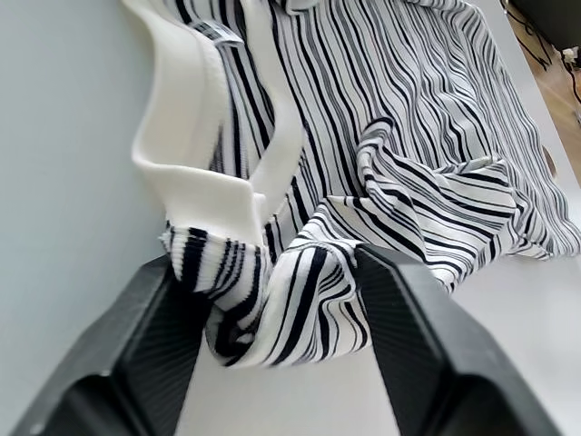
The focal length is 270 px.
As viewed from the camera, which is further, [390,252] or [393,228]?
[393,228]

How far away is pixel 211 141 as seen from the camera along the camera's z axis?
4.05 inches

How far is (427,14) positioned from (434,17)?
1.3cm

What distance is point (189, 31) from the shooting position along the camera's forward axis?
0.343 feet

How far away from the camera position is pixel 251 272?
0.072 metres

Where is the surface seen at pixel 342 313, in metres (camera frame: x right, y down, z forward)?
(0.018, 0.027, 0.093)

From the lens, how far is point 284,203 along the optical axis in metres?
0.116

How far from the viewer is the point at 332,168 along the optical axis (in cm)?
13.6

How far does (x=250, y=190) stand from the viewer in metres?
0.081

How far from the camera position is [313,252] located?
93 millimetres

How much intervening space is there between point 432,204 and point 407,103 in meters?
0.079

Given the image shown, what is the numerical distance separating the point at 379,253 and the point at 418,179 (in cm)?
9.4

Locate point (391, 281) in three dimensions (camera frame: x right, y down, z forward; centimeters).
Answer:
(2.5, 1.2, 6.8)

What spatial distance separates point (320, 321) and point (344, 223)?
0.054m

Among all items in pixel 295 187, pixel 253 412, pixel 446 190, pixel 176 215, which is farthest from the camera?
pixel 446 190

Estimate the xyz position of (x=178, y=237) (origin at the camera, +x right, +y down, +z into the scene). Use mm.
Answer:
(-26, 1, 65)

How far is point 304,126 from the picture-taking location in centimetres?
13.4

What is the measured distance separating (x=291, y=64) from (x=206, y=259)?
123 millimetres

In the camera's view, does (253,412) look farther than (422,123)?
No

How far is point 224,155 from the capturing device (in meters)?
0.111

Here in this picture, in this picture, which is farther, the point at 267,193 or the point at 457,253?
the point at 457,253

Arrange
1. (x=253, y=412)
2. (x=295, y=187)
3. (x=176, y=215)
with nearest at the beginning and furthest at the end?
(x=176, y=215) → (x=253, y=412) → (x=295, y=187)

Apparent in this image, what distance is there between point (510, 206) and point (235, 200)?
0.175m
